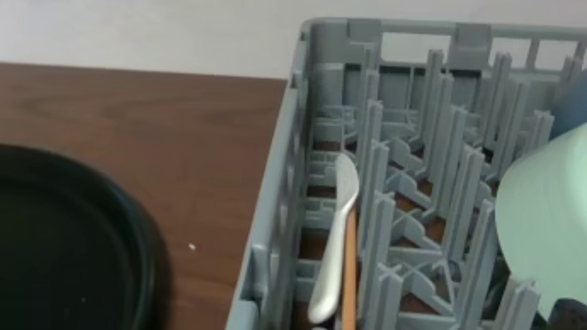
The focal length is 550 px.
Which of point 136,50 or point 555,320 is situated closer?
point 555,320

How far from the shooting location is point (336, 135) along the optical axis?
0.49 meters

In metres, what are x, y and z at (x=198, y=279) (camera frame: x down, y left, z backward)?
(0.072, 0.061, -0.348)

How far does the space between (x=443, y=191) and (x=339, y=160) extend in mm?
83

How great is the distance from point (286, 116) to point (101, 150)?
22.2 cm

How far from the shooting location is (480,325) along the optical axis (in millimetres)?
297

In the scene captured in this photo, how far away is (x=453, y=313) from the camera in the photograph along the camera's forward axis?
0.31 meters

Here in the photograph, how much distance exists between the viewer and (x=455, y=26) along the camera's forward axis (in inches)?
19.04

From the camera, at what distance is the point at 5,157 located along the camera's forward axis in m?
0.43

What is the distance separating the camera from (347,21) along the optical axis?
48.7 centimetres

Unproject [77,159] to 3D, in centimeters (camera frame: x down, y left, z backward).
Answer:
(-0.5, 18.4, -46.1)

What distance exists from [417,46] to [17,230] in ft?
1.19

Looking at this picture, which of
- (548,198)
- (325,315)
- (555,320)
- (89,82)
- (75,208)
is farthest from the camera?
(89,82)

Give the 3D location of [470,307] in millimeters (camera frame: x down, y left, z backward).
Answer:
(75, -93, -301)

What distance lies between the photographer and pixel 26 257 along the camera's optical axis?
352mm

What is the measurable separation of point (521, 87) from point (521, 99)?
0.62 inches

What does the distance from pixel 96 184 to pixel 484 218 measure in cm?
27.3

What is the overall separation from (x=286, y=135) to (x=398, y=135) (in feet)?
0.68

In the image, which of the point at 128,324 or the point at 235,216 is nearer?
the point at 128,324

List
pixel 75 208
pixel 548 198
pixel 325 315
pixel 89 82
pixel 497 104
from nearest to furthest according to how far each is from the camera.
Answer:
pixel 548 198 < pixel 325 315 < pixel 75 208 < pixel 497 104 < pixel 89 82

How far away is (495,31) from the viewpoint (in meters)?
0.48

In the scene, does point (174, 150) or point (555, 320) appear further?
point (174, 150)

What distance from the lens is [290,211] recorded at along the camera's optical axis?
1.036ft
